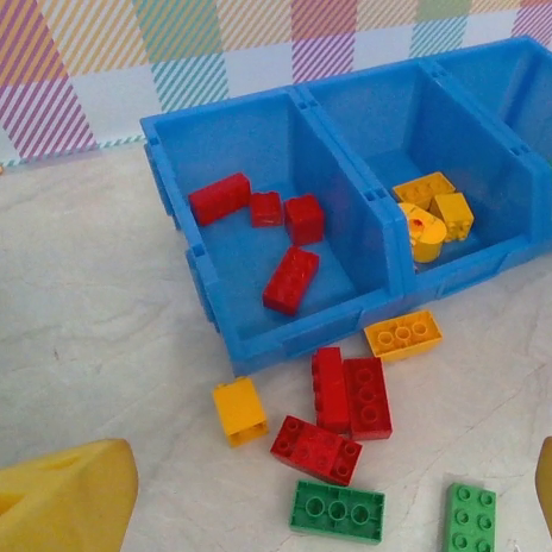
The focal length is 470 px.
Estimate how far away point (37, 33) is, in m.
0.472
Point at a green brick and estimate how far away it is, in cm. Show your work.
Location: (326, 510)
Edges: (294, 504), (382, 518)
Size in pixels = sqrt((382 - 294)^2 + (518 - 504)^2) = 89 px
Real size: about 6.3 cm
Depth = focal length * real size / size in pixels = 470 * 6.3 / 89 = 33.3 cm
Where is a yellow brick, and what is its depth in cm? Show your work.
Location: (238, 405)
Edges: (229, 385), (251, 439)
Size in pixels = sqrt((251 - 229)^2 + (439 - 385)^2) = 58 px
Real size: about 4.6 cm
Depth = focal length * real size / size in pixels = 470 * 4.6 / 58 = 37.3 cm
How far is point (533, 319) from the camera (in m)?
0.452
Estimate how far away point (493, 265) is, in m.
0.434
